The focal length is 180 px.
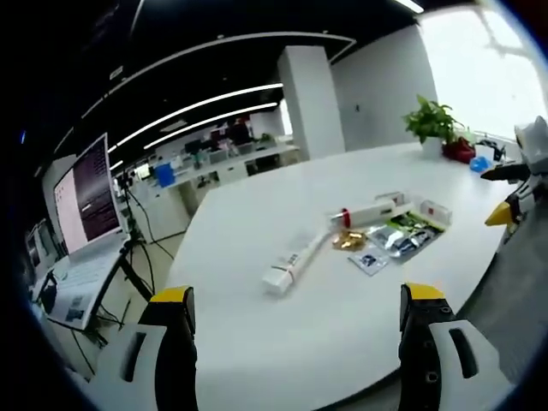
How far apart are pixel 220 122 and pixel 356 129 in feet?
13.19

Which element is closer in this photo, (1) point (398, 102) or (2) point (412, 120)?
(2) point (412, 120)

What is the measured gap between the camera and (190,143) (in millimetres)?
4684

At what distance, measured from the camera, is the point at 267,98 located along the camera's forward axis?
4776 millimetres

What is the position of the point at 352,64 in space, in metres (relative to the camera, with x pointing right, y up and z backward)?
(1.098, 2.698, -2.388)

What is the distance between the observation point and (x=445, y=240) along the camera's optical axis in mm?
264

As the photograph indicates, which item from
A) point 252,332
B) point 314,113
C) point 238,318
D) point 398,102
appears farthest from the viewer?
point 314,113

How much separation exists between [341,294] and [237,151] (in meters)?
4.05

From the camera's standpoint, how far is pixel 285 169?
3.616 feet

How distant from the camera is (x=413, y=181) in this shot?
0.55 m

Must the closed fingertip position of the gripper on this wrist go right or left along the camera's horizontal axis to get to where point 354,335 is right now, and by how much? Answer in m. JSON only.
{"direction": "right", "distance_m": 0.080}

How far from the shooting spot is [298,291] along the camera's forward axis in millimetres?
266

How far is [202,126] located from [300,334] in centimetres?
602.8

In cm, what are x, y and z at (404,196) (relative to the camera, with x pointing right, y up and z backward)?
(30.6, 4.1, -42.7)

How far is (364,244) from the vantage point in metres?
0.33

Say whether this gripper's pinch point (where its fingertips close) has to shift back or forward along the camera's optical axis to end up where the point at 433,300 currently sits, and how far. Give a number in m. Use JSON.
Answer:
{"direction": "back", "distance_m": 0.063}

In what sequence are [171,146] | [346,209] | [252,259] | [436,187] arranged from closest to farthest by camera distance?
[252,259] → [346,209] → [436,187] → [171,146]

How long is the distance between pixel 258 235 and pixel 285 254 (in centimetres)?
15.7

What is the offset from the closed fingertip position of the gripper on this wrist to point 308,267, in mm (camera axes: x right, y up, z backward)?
(31, -49, -187)

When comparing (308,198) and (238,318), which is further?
(308,198)

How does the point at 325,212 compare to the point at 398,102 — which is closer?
the point at 325,212

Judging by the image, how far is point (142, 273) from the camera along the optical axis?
1602mm

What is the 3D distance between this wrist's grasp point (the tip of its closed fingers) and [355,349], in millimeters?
139

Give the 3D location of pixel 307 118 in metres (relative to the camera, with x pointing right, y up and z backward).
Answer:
(0.239, 1.454, -2.577)

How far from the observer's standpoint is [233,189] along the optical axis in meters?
0.94

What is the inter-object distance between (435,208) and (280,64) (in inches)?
131.38

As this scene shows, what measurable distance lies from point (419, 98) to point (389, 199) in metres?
0.96
